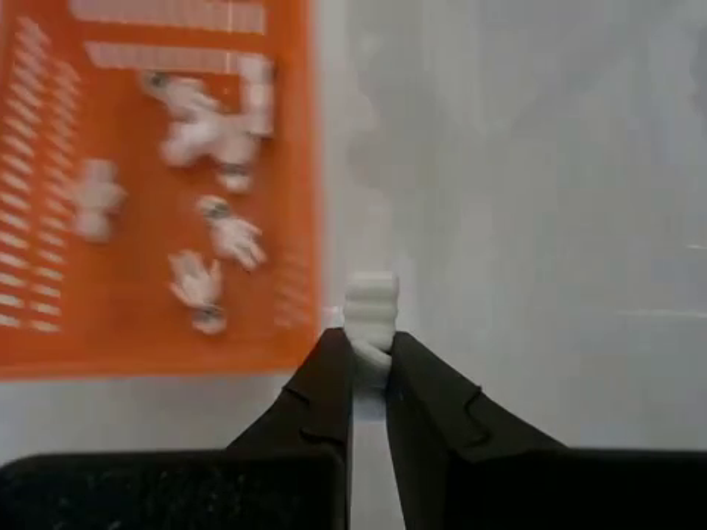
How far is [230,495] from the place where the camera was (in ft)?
0.115

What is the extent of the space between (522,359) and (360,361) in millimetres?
162

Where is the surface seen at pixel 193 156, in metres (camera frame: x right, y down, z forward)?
(-0.070, -0.048, 0.206)

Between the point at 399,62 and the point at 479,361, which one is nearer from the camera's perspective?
the point at 479,361

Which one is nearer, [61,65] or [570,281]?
[61,65]

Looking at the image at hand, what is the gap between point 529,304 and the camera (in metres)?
0.238

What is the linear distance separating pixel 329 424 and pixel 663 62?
1.059 feet

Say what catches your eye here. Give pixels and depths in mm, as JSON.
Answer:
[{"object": "white decoration", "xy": [370, 312], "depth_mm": 107}, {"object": "orange basket", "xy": [19, 192], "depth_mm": 164}]

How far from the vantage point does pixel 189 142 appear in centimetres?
20.3

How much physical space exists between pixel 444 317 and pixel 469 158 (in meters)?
0.084

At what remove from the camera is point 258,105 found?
212mm

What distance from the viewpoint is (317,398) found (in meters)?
0.072

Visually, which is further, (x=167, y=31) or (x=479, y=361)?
(x=479, y=361)

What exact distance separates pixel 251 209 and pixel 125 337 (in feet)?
0.250

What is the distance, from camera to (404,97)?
0.816ft

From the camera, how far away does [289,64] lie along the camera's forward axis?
0.202 metres

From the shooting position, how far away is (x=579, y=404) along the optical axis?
23.2 centimetres

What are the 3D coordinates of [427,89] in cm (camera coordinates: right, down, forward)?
(3.9, -9.2, 25.3)
